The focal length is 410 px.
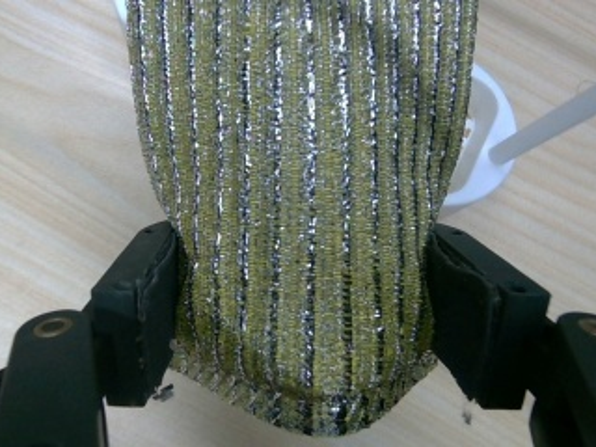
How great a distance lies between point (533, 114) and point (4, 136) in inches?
9.25

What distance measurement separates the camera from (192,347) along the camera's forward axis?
0.282ft

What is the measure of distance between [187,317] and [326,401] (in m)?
0.033

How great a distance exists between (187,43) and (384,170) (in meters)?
0.045

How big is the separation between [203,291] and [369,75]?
0.175 ft

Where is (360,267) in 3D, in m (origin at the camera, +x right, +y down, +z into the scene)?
(0.012, 0.008, 0.080)

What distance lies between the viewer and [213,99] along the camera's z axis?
7.7 centimetres

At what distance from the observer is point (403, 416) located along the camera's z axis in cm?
15.9

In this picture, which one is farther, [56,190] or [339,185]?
[56,190]

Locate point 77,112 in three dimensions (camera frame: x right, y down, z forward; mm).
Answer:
(-92, -46, 160)

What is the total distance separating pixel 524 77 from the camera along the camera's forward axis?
20.5 centimetres

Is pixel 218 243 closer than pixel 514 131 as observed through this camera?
Yes

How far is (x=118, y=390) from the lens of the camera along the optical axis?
0.226 feet

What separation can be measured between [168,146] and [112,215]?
87 mm

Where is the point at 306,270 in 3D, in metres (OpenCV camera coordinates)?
(0.001, 0.009, 0.079)

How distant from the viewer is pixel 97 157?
0.518 feet

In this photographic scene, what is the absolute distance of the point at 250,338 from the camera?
8.1 centimetres

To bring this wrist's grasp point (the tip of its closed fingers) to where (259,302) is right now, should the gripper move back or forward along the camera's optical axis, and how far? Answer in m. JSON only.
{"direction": "back", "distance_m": 0.032}

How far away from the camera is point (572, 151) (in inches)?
7.90

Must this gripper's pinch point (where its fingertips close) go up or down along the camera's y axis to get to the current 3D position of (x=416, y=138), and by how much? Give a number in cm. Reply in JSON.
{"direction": "up", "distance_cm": 2.3}

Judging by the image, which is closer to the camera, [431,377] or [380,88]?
[380,88]

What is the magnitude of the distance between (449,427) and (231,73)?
6.07 inches

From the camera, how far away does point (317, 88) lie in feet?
0.246

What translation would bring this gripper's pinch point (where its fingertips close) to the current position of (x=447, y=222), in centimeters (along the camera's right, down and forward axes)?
(6.5, -0.7, 6.7)

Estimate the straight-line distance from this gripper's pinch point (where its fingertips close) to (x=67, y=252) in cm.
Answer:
9.4
